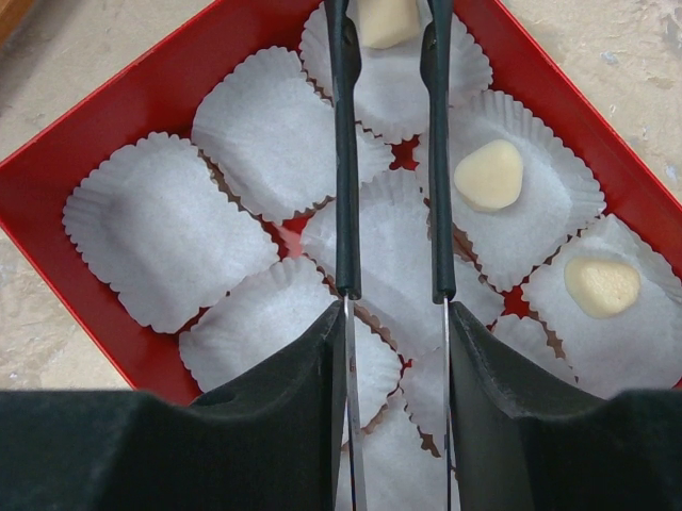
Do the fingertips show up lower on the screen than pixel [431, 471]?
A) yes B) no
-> B) no
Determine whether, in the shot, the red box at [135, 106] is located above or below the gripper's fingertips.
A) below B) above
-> B) above
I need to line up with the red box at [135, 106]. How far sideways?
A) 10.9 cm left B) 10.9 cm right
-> A) 10.9 cm left
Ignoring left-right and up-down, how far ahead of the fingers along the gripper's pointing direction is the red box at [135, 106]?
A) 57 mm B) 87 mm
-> B) 87 mm
